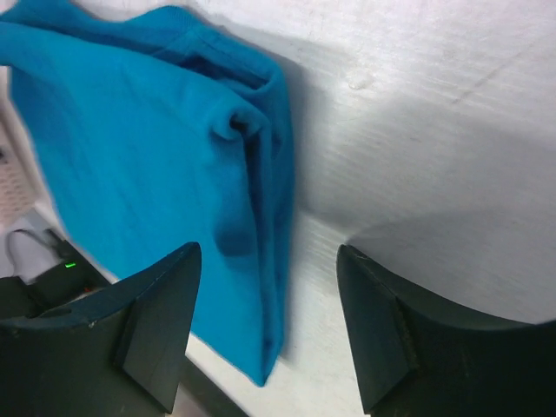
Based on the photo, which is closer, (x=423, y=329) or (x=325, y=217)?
(x=423, y=329)

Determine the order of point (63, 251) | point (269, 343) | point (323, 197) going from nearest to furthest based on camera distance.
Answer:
1. point (323, 197)
2. point (269, 343)
3. point (63, 251)

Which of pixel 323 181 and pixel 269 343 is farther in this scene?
pixel 269 343

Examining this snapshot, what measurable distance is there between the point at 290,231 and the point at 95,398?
111 millimetres

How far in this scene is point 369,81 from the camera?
10.4 centimetres

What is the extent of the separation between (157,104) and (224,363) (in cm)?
27.6

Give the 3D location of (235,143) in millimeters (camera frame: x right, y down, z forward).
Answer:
(-15, -23, 124)

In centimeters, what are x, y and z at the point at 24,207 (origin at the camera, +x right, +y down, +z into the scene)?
(-38.4, 0.0, 51.6)

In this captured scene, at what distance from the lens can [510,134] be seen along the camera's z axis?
0.285ft

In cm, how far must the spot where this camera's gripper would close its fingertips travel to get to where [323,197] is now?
3.3

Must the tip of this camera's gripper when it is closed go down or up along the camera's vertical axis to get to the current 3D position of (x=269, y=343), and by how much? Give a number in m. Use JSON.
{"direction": "down", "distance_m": 0.062}

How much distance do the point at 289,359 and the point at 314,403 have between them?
0.139 ft

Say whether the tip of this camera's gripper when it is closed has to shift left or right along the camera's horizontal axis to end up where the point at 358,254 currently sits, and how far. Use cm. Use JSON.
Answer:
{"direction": "right", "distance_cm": 3.3}

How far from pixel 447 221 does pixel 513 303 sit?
0.112 ft

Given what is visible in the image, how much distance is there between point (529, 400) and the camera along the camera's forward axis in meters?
0.044

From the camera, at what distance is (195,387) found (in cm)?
47.6

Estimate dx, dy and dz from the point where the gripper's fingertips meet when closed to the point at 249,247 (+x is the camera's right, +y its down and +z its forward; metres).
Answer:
(-0.009, -0.001, 0.001)

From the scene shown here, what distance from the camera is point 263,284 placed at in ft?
0.556

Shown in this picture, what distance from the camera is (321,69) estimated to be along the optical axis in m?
0.113

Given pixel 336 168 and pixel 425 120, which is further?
pixel 336 168

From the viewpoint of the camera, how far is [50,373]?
53mm

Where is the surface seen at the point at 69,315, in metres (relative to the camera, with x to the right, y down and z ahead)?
(-0.042, 0.022, 0.069)

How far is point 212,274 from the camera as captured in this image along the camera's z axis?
188mm

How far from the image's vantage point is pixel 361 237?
0.138 metres

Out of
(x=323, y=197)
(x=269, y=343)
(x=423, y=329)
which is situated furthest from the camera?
(x=269, y=343)

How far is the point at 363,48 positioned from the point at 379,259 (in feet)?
0.260

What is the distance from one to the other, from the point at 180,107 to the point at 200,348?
12.17 inches
